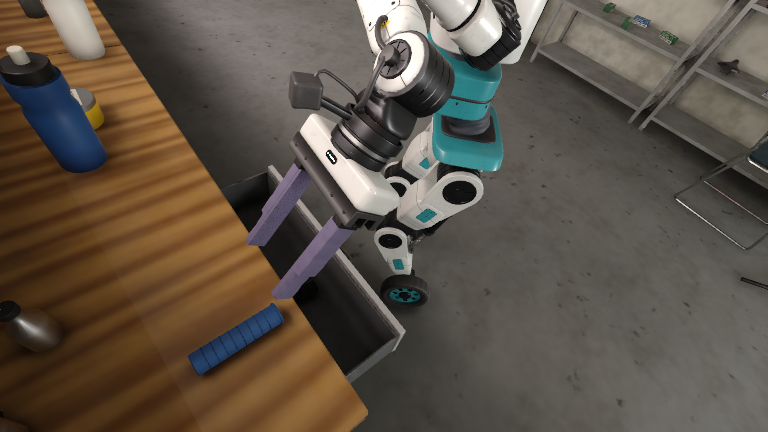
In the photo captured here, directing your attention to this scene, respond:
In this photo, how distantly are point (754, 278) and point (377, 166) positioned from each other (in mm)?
2804

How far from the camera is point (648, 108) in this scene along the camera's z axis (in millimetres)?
3163

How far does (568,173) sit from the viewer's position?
2.40 m

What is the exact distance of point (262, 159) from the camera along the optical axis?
6.552 feet

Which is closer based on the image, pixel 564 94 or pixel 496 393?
pixel 496 393

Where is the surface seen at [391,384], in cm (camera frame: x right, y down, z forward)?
(2.9, 64.8, 136.2)

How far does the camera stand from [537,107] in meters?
2.90

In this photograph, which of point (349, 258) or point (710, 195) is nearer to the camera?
point (349, 258)

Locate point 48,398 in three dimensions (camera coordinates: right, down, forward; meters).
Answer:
(-0.394, 0.214, 0.416)

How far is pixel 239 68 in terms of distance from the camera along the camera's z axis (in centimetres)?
252.1

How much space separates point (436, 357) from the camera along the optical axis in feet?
4.78

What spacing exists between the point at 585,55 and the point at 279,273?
3736mm

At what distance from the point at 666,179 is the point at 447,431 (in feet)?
8.03

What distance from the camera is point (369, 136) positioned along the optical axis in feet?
1.06

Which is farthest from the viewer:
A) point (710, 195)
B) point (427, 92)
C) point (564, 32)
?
point (564, 32)

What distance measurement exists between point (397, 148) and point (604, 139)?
3010 mm

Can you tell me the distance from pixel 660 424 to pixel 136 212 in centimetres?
195.5

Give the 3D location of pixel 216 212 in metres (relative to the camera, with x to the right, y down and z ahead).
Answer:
(-0.293, -0.006, 0.619)

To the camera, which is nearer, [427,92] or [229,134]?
[427,92]

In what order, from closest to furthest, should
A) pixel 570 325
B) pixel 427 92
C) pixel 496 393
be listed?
pixel 427 92 < pixel 496 393 < pixel 570 325

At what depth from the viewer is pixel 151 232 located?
0.57 m

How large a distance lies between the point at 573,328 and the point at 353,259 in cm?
107.8

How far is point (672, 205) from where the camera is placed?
237.8cm
